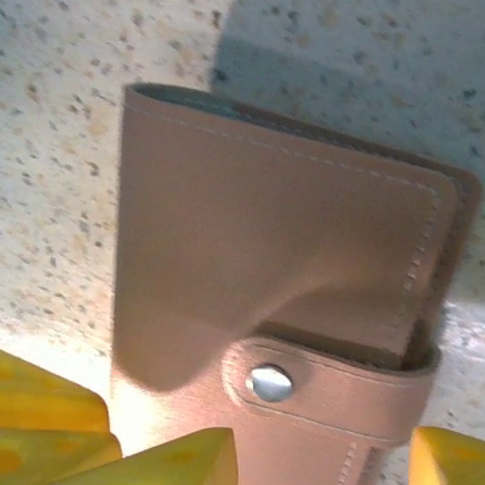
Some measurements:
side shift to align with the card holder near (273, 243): 0.4 inches to the left
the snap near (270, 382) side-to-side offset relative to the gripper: 0.4 inches to the left
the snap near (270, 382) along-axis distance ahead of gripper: 0.9 inches
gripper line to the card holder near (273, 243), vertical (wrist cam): 1.1 inches up
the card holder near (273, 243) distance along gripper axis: 1.2 inches
